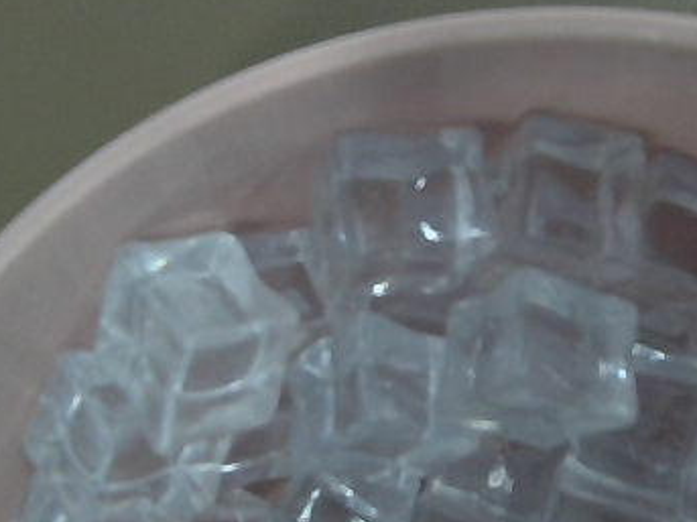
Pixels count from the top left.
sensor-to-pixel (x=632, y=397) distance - 159 mm.
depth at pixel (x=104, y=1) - 234 mm.
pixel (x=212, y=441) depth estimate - 165 mm.
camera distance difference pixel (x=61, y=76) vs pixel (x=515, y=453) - 70 mm.
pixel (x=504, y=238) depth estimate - 157 mm.
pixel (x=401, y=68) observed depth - 140 mm.
